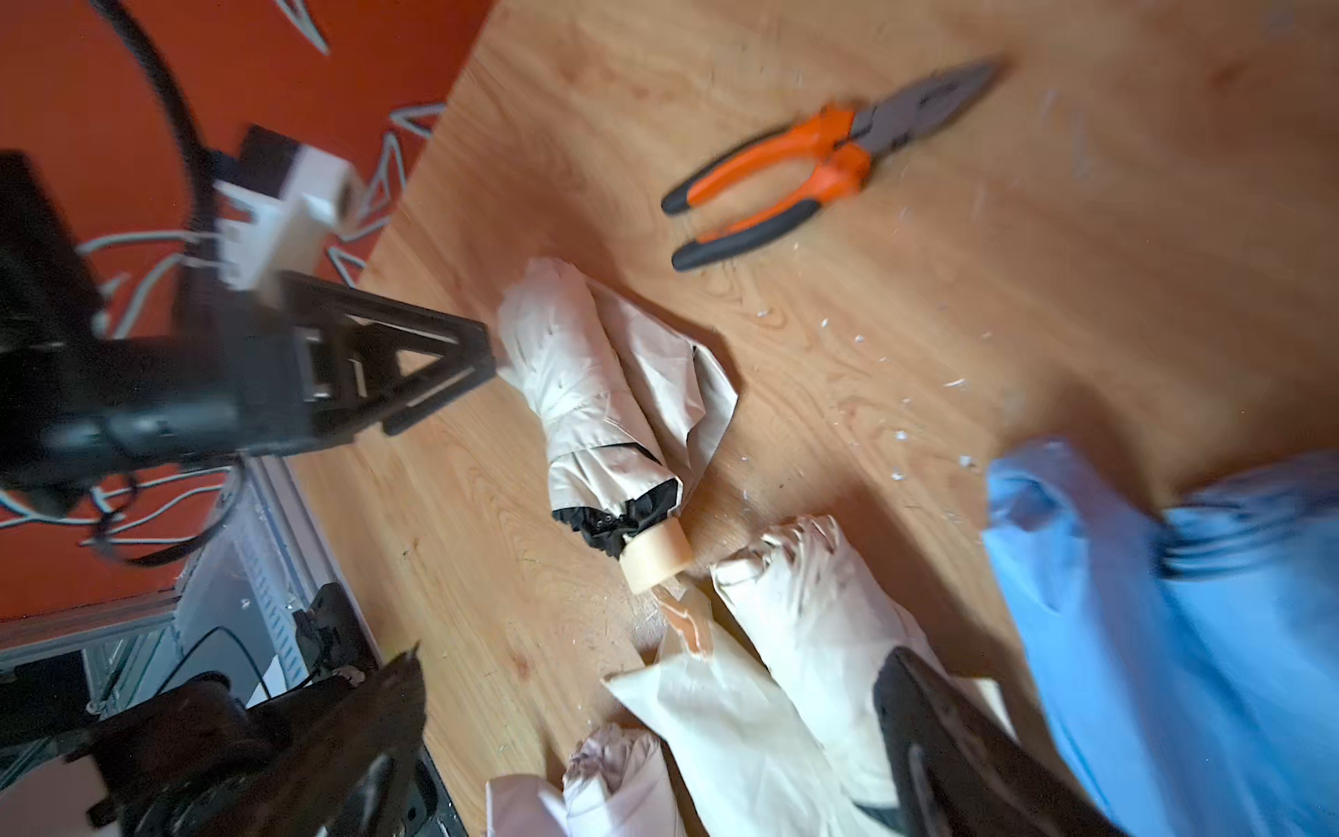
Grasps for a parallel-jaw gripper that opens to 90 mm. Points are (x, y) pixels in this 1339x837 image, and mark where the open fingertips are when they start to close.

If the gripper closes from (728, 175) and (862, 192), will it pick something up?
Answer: No

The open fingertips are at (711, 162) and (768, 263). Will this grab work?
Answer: Yes

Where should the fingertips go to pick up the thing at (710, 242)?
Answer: [[788, 119], [833, 227]]

